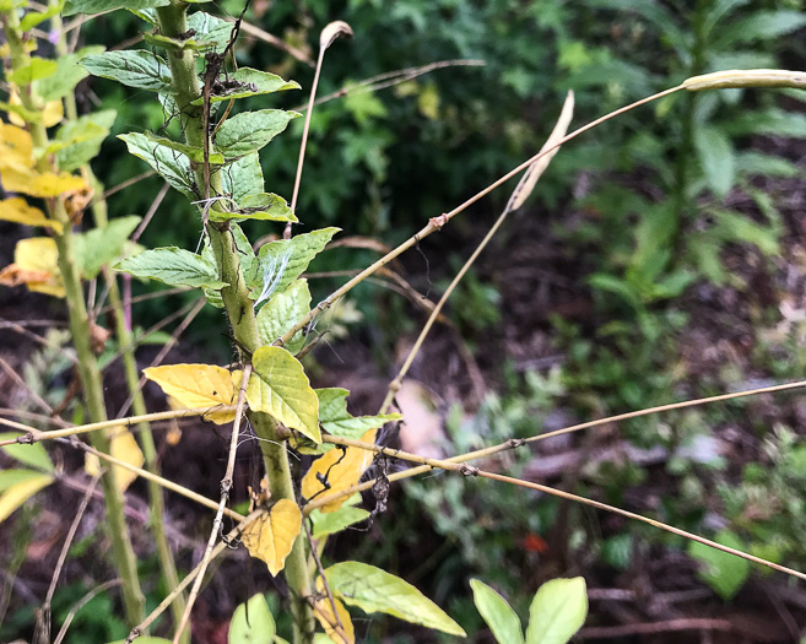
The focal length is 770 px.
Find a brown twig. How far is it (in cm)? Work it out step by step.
Pixel: (222, 506)
Edge pixels: (178, 643), (249, 363)
Span in pixels = sqrt((249 - 178)**2 + (643 - 363)**2) = 289 px
Actual span ~ 7.6 cm
Distance = focal length * actual span / span in pixels = 770 * 7.6 / 289 = 20.2 cm
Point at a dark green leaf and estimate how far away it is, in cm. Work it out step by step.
Pixel: (172, 268)
Edge pixels: (115, 264), (226, 283)
Span in pixels = sqrt((226 - 115)**2 + (283 - 264)**2) = 113 px
Actual span ~ 3.3 cm
Distance = focal length * actual span / span in pixels = 770 * 3.3 / 113 = 22.5 cm
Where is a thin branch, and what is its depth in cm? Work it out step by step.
Pixel: (447, 217)
Edge pixels: (274, 342), (679, 85)
Span in pixels = sqrt((679 - 274)**2 + (342 - 85)**2) = 480 px
Actual span ~ 15.2 cm
Distance = focal length * actual span / span in pixels = 770 * 15.2 / 480 = 24.4 cm
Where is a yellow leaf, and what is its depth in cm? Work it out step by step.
Pixel: (199, 387)
Edge pixels: (145, 369), (236, 400)
Span in pixels = sqrt((236 - 145)**2 + (400 - 369)**2) = 96 px
Actual span ~ 3.0 cm
Distance = focal length * actual span / span in pixels = 770 * 3.0 / 96 = 24.1 cm
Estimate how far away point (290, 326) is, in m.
0.260
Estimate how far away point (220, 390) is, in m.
0.240
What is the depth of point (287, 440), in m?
0.258
